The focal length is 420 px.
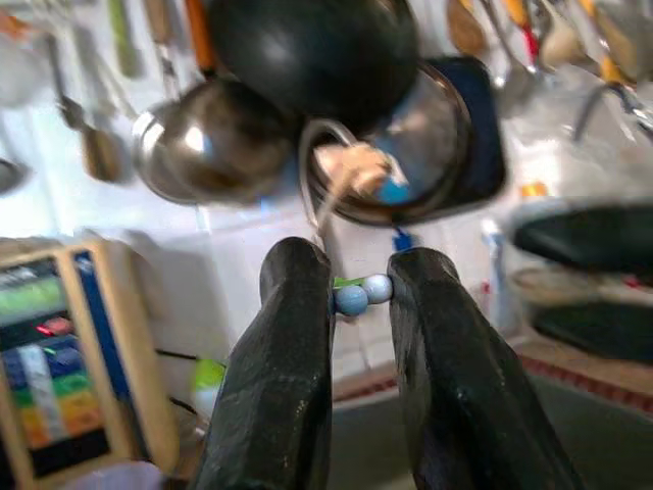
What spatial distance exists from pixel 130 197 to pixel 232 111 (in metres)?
0.209

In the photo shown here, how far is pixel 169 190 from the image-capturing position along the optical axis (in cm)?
58.8

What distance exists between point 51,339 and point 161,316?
7.41 inches

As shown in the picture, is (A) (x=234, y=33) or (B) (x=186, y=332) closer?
(A) (x=234, y=33)

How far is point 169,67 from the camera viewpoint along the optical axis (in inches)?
23.84

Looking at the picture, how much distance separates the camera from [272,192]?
2.140ft

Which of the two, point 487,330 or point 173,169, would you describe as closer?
point 487,330

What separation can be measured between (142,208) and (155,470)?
0.362m

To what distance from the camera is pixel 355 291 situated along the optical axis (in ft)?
0.342

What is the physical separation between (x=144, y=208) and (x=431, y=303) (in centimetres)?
60.7

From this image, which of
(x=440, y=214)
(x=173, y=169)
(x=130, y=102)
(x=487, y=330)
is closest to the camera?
(x=487, y=330)

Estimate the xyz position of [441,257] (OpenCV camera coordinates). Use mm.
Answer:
(27, 3, 99)

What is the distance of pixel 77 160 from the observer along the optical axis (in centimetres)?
58.2

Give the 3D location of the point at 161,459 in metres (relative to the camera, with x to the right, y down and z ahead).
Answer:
(-0.185, 0.238, 0.452)

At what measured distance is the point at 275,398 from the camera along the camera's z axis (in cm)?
5.6

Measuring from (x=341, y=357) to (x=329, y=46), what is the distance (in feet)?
1.503

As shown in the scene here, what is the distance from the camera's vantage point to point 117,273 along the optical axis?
1.501 ft

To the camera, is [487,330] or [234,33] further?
[234,33]

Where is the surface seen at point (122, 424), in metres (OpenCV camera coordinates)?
(-0.218, 0.190, 0.433)

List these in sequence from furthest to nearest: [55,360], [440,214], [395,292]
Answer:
1. [440,214]
2. [55,360]
3. [395,292]

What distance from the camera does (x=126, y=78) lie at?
0.604 meters

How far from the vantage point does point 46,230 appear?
0.570 meters

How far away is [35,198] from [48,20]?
250 millimetres
